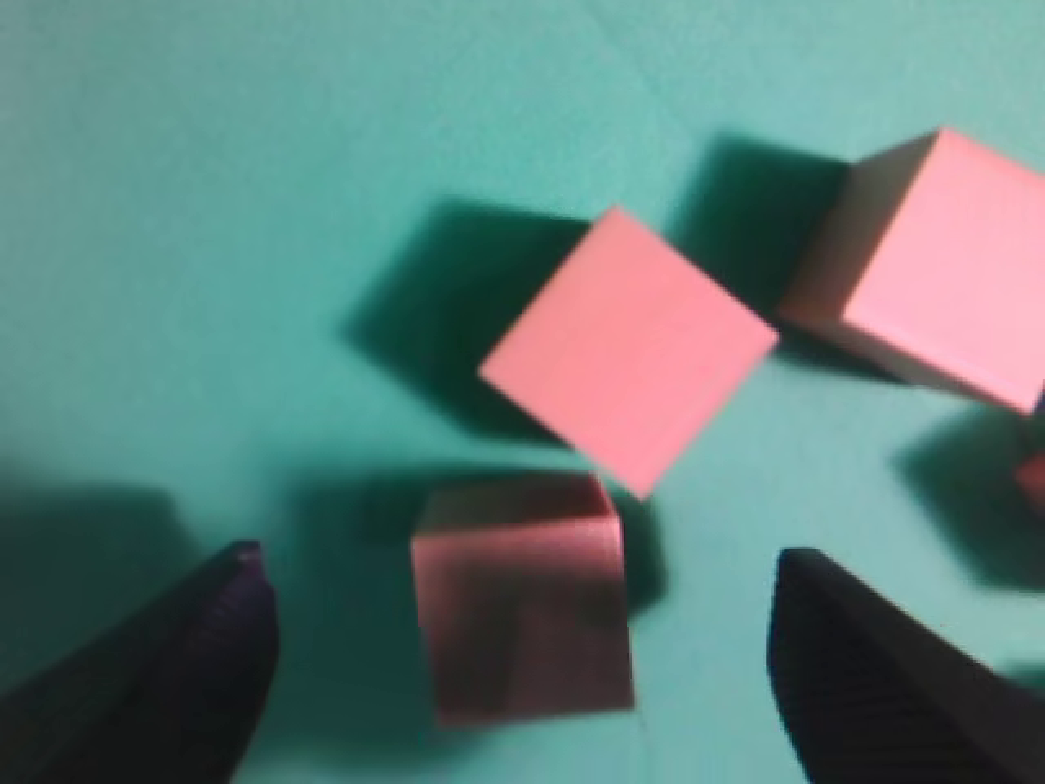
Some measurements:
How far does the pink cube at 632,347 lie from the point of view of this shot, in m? roughly 0.113 metres
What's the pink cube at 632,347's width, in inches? roughly 1.2 inches
